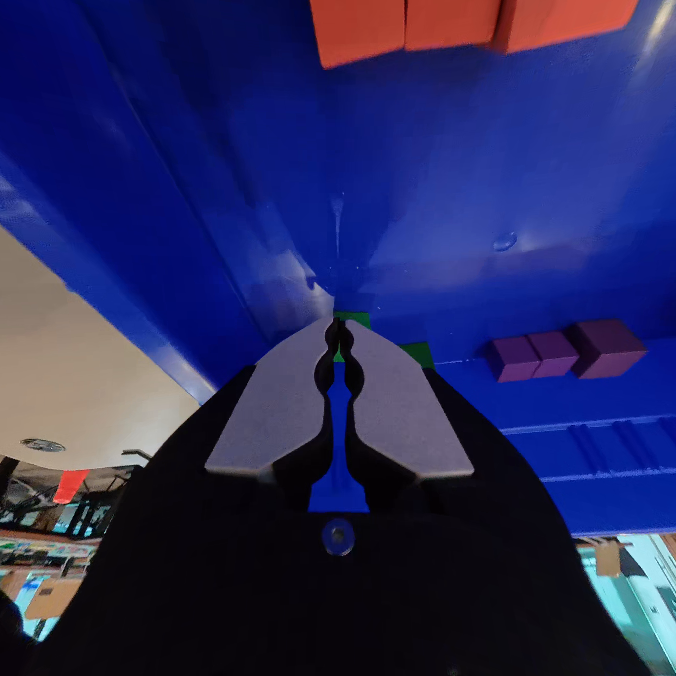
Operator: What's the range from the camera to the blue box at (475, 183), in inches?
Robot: 4.3 inches, roughly.
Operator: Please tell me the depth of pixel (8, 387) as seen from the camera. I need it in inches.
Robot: That's 8.2 inches.
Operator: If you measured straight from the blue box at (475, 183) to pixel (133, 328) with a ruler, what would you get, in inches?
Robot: approx 5.3 inches
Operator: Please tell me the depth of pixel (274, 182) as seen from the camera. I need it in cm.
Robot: Roughly 10.7 centimetres from the viewpoint.
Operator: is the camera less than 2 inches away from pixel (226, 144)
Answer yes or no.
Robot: no
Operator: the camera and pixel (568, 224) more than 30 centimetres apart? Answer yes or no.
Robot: no
